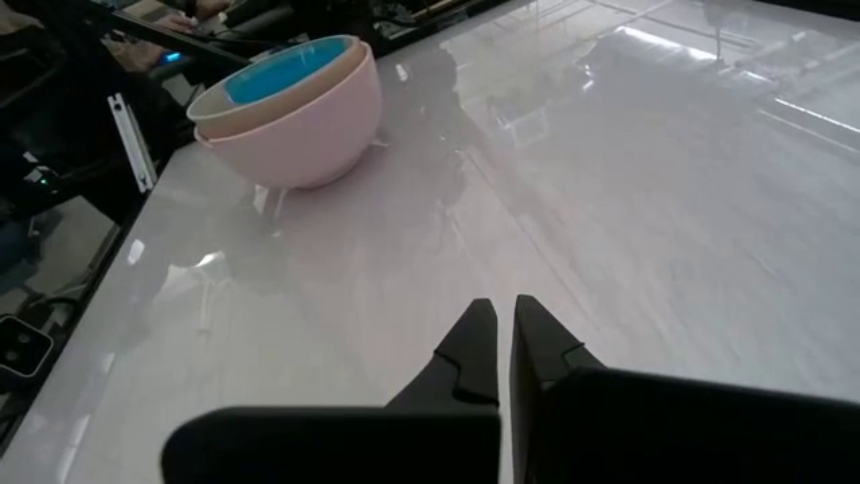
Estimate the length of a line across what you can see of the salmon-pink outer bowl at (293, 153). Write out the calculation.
Physical span ≈ 15.3 cm
Edge pixels: (234, 170), (381, 95)
Span in pixels = √((381 - 234)² + (170 - 95)²) = 165 px
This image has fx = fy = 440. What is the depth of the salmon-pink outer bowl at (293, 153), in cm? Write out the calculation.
Distance from the camera = focal length · physical span / span in pixels = 440 · 15.3 / 165 = 40.8 cm
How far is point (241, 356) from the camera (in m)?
0.297
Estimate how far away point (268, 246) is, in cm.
38.2
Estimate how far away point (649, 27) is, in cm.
45.0
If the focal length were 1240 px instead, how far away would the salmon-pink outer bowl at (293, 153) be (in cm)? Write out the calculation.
Distance from the camera = focal length · physical span / span in pixels = 1240 · 15.3 / 165 = 115.0 cm
